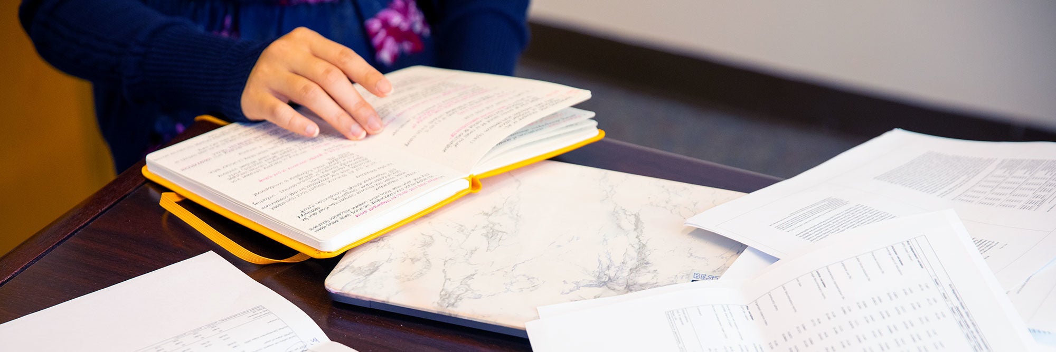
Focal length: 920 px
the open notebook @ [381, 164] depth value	72 centimetres
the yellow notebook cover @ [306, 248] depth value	63 centimetres
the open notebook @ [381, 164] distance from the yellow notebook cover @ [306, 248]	11 centimetres
